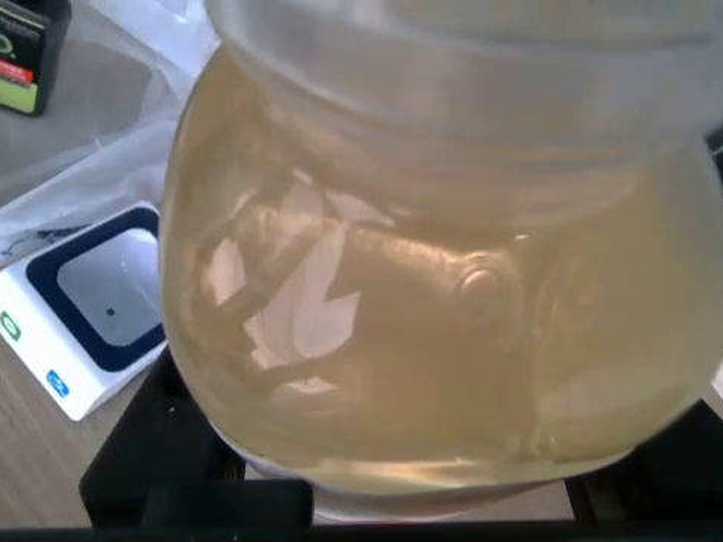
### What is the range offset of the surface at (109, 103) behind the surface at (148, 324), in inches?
4.2

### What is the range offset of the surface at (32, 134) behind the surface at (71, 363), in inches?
3.1

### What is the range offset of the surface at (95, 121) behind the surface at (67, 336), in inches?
4.3

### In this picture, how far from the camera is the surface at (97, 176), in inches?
12.4

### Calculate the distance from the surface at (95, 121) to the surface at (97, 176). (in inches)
4.1

